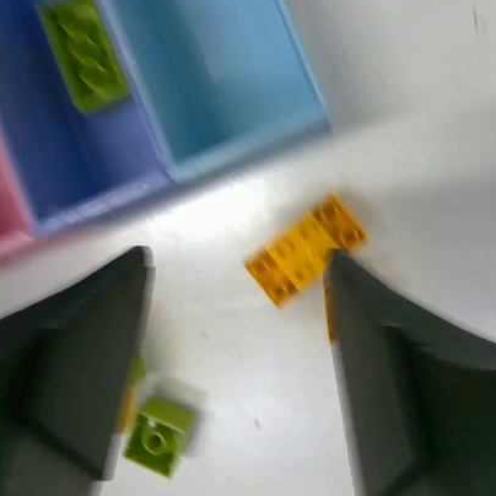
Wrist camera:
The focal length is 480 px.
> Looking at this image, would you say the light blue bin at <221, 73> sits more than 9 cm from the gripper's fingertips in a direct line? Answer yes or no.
Yes.
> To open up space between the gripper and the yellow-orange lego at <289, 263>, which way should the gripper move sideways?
left
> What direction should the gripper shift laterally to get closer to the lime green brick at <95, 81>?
left
